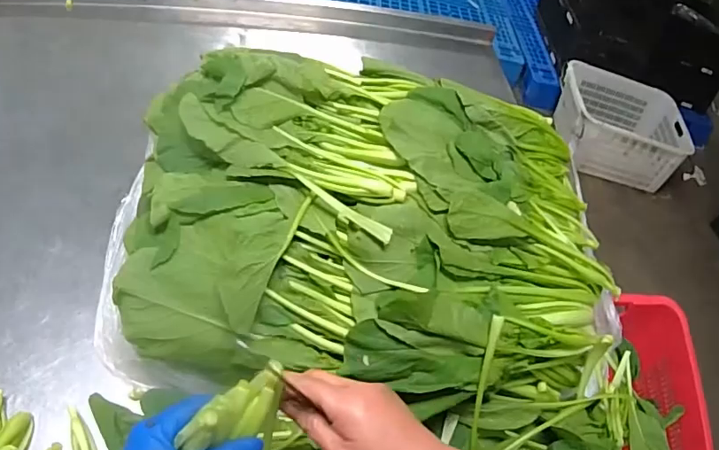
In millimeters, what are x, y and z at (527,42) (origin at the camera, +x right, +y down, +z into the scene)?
(880, -885, 2555)

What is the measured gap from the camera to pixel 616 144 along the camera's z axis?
82.25 inches

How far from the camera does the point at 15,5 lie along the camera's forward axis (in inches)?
38.32

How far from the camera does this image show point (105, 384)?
572 mm

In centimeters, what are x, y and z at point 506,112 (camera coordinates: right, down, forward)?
(20.3, -14.5, 70.8)

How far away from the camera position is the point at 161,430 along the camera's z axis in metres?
0.332

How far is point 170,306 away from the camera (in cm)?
52.3

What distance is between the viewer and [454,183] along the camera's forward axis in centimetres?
60.5

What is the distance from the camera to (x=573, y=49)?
217.9 centimetres

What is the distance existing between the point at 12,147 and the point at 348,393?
709 mm

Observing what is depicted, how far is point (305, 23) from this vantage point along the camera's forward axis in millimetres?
1080

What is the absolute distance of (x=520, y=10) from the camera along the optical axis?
275.0cm

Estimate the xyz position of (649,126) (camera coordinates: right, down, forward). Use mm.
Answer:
(1446, -426, 2368)
